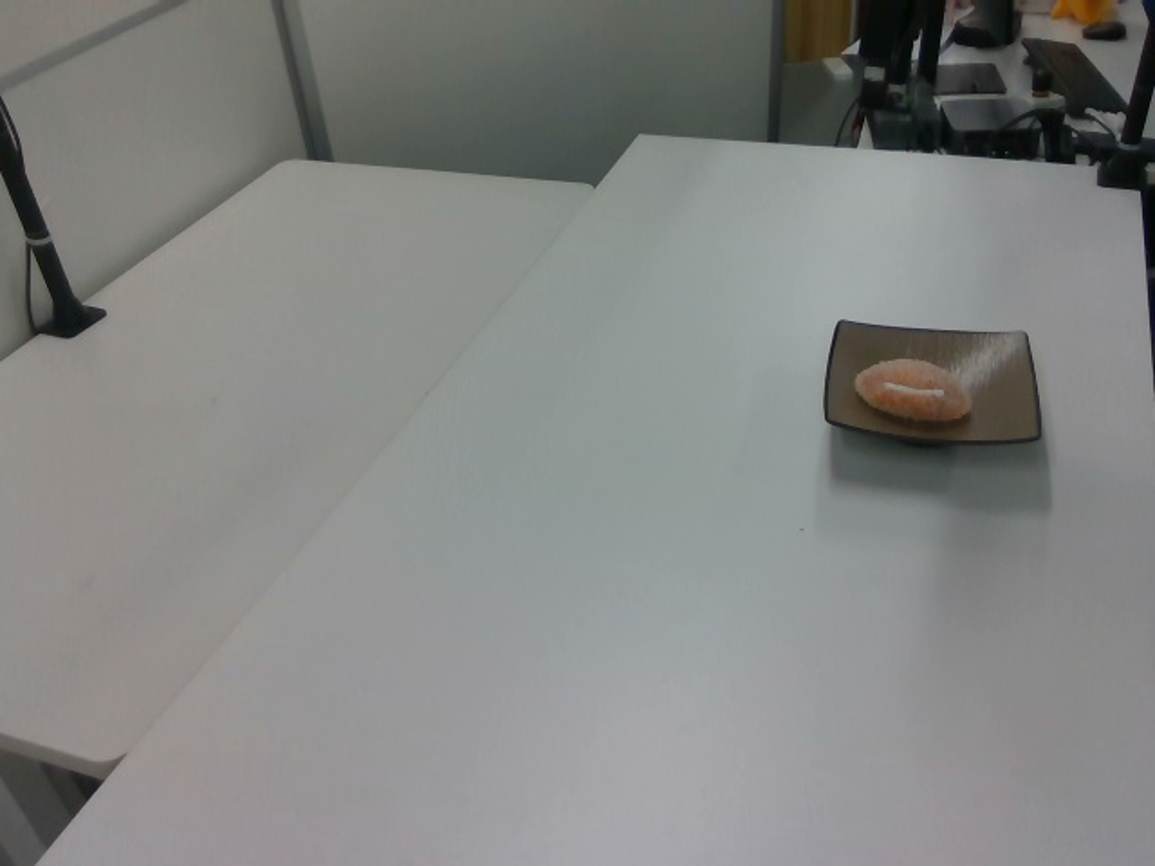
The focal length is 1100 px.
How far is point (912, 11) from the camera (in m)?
0.919
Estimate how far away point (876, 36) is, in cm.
92.8
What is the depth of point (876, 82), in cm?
93.2
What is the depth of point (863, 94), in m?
0.942
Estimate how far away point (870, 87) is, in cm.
93.6
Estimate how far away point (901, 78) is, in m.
1.017
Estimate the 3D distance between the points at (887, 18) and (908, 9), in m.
0.044
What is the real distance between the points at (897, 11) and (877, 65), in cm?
4.8
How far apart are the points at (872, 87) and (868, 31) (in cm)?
5.1
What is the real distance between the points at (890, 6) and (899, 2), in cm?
0.7
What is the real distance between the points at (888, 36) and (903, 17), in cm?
4.5
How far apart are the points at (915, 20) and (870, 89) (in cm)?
9.5
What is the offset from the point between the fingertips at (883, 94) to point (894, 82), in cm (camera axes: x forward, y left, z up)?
3.2, -1.9, 2.2
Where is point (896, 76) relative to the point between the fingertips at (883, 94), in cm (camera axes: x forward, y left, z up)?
2.9, -2.0, 2.6
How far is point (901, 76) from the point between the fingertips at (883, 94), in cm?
4.4
